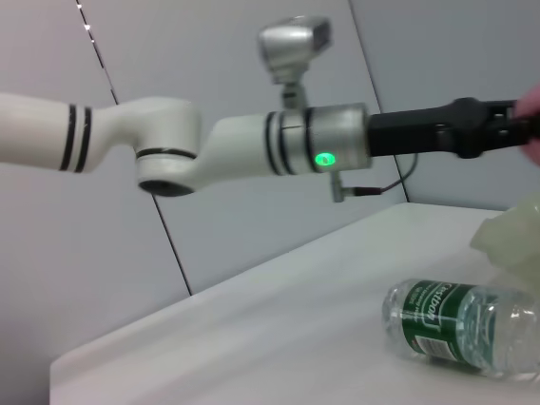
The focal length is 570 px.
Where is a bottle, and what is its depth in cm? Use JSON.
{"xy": [499, 331], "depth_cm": 39.4}
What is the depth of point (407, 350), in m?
0.49
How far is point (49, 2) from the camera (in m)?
0.77
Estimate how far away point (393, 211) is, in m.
0.96
